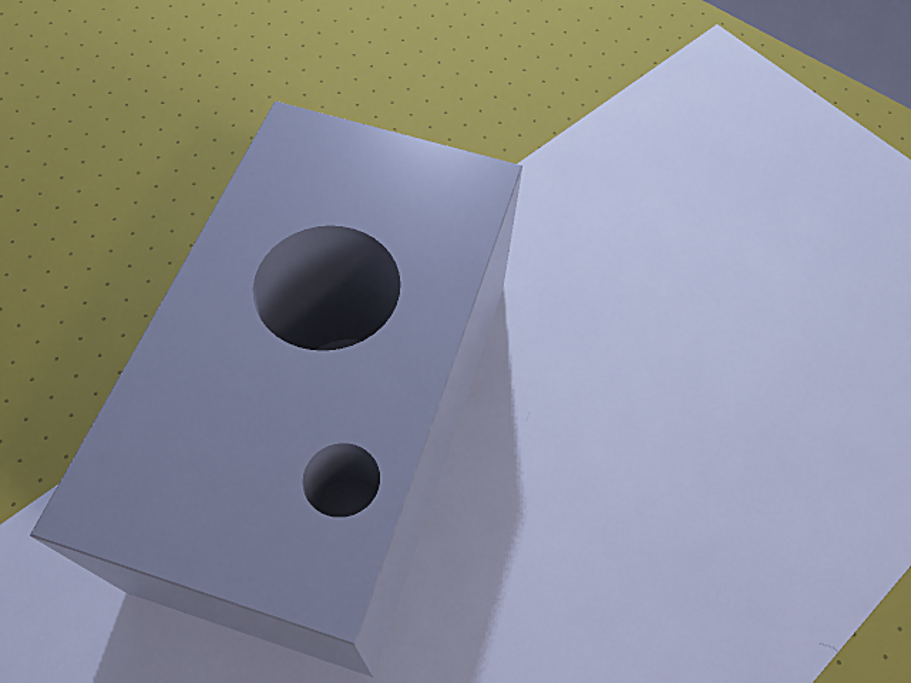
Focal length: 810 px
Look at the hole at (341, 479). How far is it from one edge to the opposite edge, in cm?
2.1
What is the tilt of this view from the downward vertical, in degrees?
28
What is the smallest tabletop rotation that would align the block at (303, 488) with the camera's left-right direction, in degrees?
73
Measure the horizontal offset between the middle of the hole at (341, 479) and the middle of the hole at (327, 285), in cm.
6.2
